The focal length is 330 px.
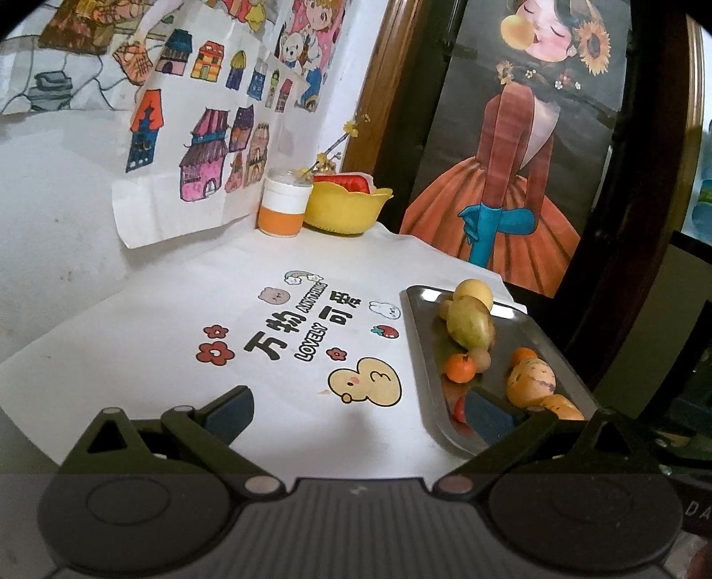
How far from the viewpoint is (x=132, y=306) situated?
10.02 inches

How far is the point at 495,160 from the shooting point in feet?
2.83

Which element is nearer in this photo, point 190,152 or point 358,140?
point 190,152

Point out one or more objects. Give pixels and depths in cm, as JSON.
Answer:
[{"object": "orange-and-white jar", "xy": [285, 207], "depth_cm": 51.2}, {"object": "yellow bowl", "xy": [345, 207], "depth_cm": 57.7}, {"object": "metal tray", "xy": [418, 330], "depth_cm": 35.0}]

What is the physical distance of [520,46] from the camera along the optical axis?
26.93 inches

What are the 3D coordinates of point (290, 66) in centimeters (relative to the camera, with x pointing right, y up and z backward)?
(-11.3, 39.8, -42.6)

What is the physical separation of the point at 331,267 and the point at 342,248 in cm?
10.1

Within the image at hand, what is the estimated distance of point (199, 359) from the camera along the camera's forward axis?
0.23 meters

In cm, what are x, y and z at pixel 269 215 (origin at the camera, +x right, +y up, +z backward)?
(-14.9, 15.5, -51.7)

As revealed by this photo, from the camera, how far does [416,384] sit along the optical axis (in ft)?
0.93

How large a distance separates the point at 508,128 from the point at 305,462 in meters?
1.02

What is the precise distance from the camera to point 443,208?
37.54 inches

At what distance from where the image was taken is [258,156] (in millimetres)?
460

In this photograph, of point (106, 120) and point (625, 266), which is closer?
point (106, 120)

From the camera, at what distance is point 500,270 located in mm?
1009

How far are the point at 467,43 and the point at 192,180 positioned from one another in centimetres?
91.8

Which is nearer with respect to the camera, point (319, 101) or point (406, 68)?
point (319, 101)

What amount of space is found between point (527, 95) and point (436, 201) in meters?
0.47
